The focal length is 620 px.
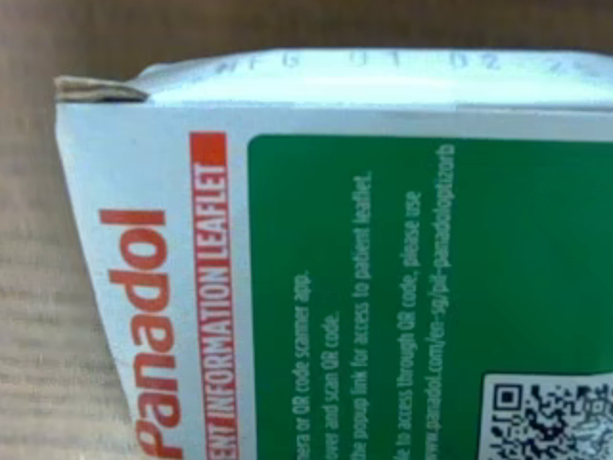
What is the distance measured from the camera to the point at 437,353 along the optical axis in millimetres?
52

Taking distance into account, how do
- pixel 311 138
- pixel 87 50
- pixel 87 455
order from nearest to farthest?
pixel 311 138 < pixel 87 50 < pixel 87 455

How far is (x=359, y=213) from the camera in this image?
0.050 m

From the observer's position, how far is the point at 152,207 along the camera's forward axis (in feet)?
0.168

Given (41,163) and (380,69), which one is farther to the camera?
(41,163)

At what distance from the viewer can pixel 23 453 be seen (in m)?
0.105

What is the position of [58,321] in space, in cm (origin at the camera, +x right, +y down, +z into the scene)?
(-3.7, 1.4, 9.6)

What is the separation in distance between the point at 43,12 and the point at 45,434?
0.212 ft

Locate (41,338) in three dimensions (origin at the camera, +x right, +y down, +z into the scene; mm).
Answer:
(-40, 17, 98)

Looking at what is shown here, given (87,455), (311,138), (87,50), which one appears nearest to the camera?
(311,138)

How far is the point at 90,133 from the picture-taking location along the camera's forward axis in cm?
5.0

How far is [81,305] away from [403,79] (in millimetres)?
65

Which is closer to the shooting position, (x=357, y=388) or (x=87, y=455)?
(x=357, y=388)

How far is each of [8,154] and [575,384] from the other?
0.077 m

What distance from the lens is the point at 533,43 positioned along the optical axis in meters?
0.075

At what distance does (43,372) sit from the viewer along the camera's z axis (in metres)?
0.100

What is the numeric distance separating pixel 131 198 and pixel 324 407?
0.079 feet

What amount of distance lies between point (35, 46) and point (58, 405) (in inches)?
2.13

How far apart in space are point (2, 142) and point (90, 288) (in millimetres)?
23

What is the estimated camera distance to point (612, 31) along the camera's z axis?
0.073m

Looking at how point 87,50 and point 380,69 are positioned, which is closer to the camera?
point 380,69

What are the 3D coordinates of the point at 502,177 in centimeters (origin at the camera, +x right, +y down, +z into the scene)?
(1.6, -0.4, 4.8)

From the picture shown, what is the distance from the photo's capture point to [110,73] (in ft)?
0.274
